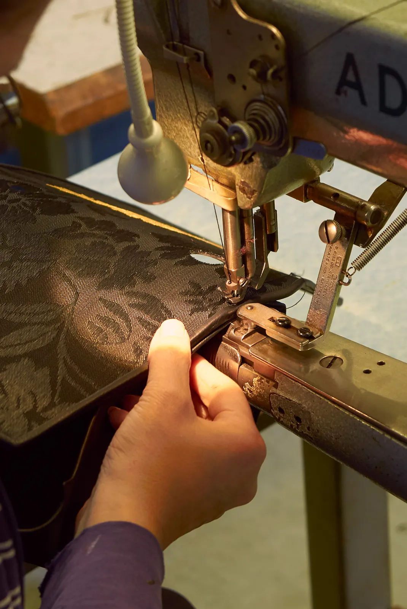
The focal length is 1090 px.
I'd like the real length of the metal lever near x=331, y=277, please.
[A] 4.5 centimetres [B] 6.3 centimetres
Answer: B
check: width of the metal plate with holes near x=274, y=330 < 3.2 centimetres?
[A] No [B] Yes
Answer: B
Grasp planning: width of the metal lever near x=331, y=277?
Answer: 1.2 centimetres
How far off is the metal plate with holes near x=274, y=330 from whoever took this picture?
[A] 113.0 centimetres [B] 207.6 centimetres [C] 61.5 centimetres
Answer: C
